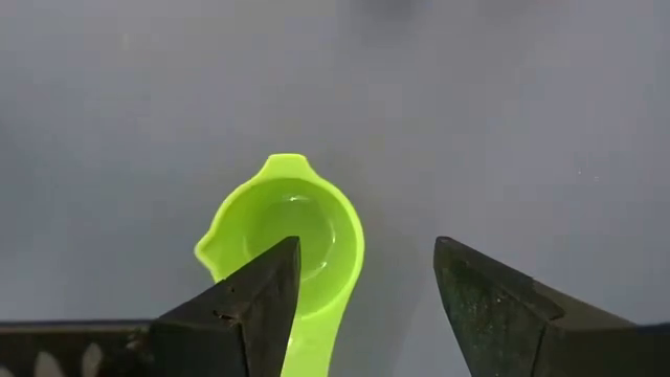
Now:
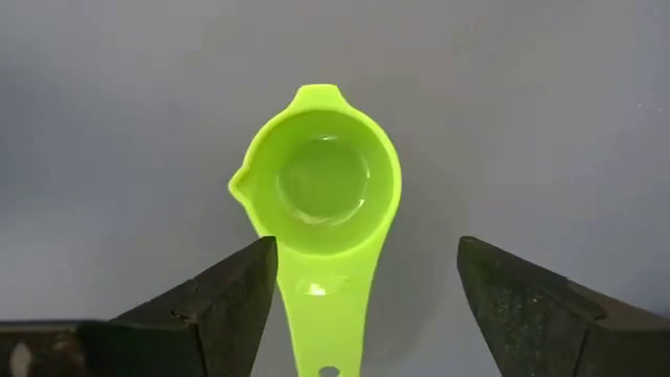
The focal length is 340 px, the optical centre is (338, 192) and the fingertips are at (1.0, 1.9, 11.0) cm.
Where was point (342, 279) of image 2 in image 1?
[307, 341]
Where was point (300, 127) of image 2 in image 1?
[268, 191]
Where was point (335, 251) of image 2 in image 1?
[301, 314]
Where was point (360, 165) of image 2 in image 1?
[325, 225]
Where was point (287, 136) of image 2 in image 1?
[254, 199]
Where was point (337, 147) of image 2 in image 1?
[304, 206]
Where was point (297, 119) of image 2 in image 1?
[265, 186]
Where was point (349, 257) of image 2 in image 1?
[311, 319]
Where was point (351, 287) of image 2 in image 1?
[314, 349]
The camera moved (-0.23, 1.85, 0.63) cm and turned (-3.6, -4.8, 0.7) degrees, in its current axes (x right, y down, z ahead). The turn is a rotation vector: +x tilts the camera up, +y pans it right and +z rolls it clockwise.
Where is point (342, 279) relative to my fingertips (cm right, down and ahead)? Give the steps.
Same point in image 1: (307, 341)
Lens distortion: small
With the camera's turn undone = (307, 341) rotated by (3.6, 4.8, -0.7) degrees = (338, 316)
Shift in y = 316 - 279 = 37 px
Pixels from centre = 316 - 192 = 124 px
Depth = (focal length · move down - pixels from centre · move ahead) / shift = (340 · 1.85 - 124 · 0.63) / 37 = (629 - 78.12) / 37 = 550.88 / 37 = 14.9 cm
Right of the camera = (x - centre x) · depth / focal length = (342 - 338) · 14.9 / 340 = 0.2 cm
Down from the camera = (y - centre y) · depth / focal length = (279 - 192) · 14.9 / 340 = 3.8 cm
Offset = (right, down, depth) - fingertips = (0.2, 3.8, 14.9) - (1.0, 1.9, 11.0) = (-0.8, 1.9, 3.9) cm
Between the fingers? no
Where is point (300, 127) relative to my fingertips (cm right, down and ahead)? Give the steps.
Same point in image 1: (268, 191)
Lens distortion: small
With the camera's turn undone = (268, 191) rotated by (3.6, 4.8, -0.7) degrees = (297, 170)
Shift in y = 170 - 127 = 43 px
Pixels from centre = 170 - 192 = -22 px
Depth = (focal length · move down - pixels from centre · move ahead) / shift = (340 · 1.85 - (-22) · 0.63) / 43 = (629 - (-13.86)) / 43 = 642.86 / 43 = 15.0 cm
Right of the camera = (x - centre x) · depth / focal length = (300 - 338) · 15.0 / 340 = -1.7 cm
Down from the camera = (y - centre y) · depth / focal length = (127 - 192) · 15.0 / 340 = -2.9 cm
Offset = (right, down, depth) - fingertips = (-1.7, -2.9, 15.0) - (1.0, 1.9, 11.0) = (-2.7, -4.8, 4.0) cm
Between the fingers? no
